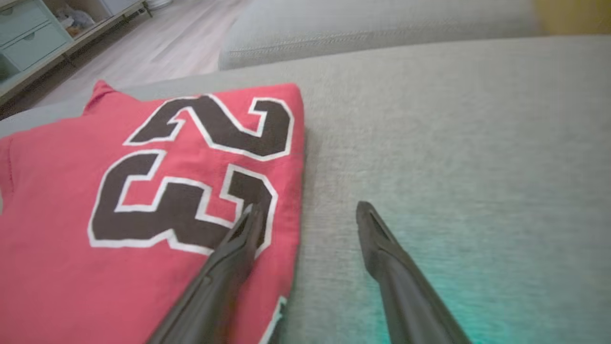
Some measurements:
1. is the surface at column 449, row 16 more distant from the lens than the garment at column 143, row 191
(yes/no)
yes
2. From where the camera is, is the surface at column 498, row 205 the more distant one compared to the surface at column 527, row 75? (yes/no)
no
3. Camera-to-surface at column 104, row 93 range? Report lengths in cm.
The camera is 17.6 cm from the surface at column 104, row 93.
4. Is the surface at column 184, row 235 more than 10 cm from where the picture was taken? (yes/no)
no
5. From the camera, how far is the surface at column 435, row 304? Report lengths in cm.
About 6.0 cm from the camera.
6. Can you measure the garment at column 143, row 191 to the surface at column 527, row 75? Report lengths in cm.
I get 24.4 cm.
7. I'm checking: the surface at column 465, row 27 further than 60 cm from the camera? (yes/no)
no
